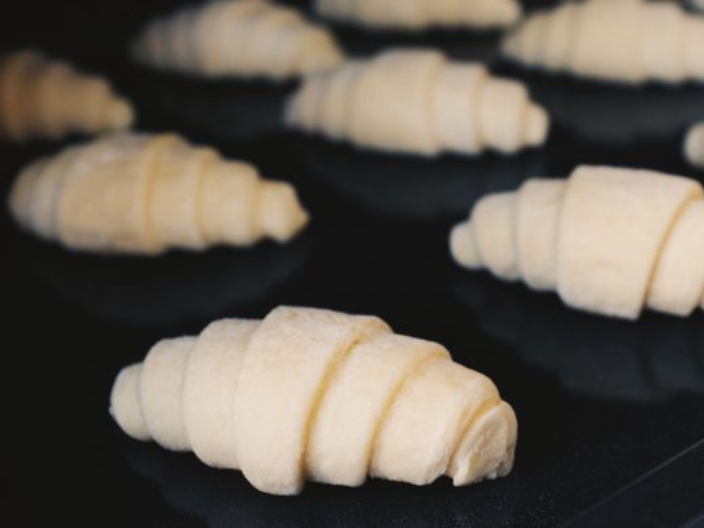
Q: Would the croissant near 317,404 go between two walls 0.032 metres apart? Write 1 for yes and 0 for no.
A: 0
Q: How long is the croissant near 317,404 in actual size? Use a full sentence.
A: At full length, the croissant near 317,404 measures close to 0.120 metres.
